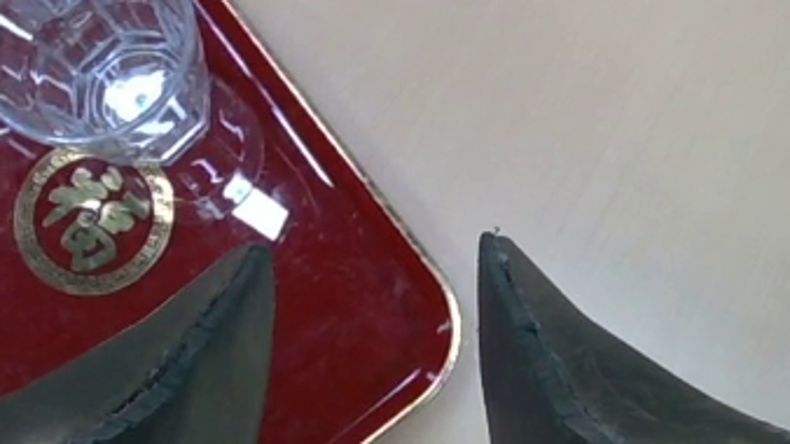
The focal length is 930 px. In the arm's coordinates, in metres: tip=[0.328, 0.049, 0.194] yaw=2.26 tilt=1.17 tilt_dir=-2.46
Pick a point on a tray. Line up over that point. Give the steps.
Tray: pixel (251, 335)
Where the gripper would land: (386, 347)
Offset right in the picture: about -0.016 m
Offset up in the picture: about -0.014 m
Picture right, in the arm's axes = (cos(yaw), sin(yaw)) = (cos(2.26), sin(2.26)) = (-0.636, 0.772)
Picture up, in the arm's axes = (-sin(yaw), cos(yaw)) = (-0.772, -0.636)
Move = offset right * picture right + offset up * picture up = -0.016 * (-0.636, 0.772) + (-0.014) * (-0.772, -0.636) = (0.021, -0.003) m
Goal = tip + move = (0.328, 0.049) + (0.021, -0.003) = (0.349, 0.046) m
Length of the move = sqrt(0.021^2 + (-0.003)^2) = 0.021 m
Lined up already (within 0.02 m)? 0.021 >= 0.02, so no
